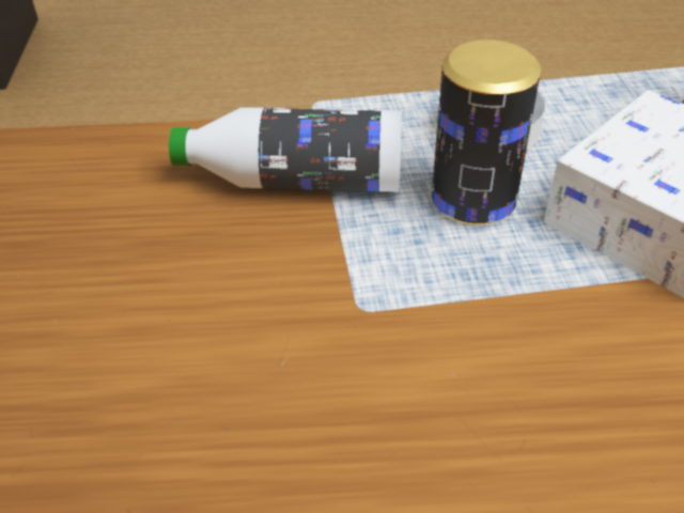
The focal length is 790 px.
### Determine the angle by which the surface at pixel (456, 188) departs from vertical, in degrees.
0°

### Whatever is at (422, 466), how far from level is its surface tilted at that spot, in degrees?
0°

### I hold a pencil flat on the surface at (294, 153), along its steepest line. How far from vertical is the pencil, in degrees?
30°

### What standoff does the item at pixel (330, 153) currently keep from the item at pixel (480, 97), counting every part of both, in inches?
1.0 inches

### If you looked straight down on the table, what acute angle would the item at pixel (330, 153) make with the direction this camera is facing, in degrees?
86°

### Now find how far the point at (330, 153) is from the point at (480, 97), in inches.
4.9 inches

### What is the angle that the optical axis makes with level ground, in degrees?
44°

